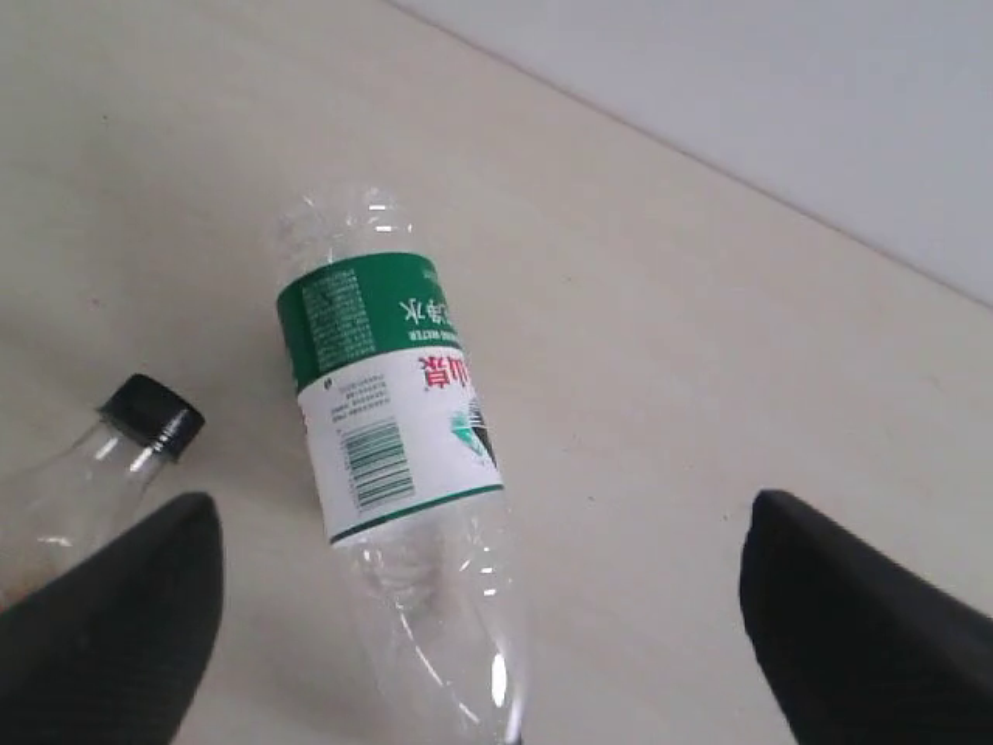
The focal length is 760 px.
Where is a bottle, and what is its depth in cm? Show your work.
Location: (397, 438)
Edge pixels: (318, 492), (492, 452)
Apparent size = √((492 − 318)² + (492 − 452)²) = 179 px
Physical size ≈ 5.9 cm
Distance from the camera = focal length × physical size / apparent size = 760 × 5.9 / 179 = 25.1 cm
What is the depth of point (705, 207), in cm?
38.1
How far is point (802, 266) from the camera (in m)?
0.379
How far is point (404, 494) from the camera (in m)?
0.237
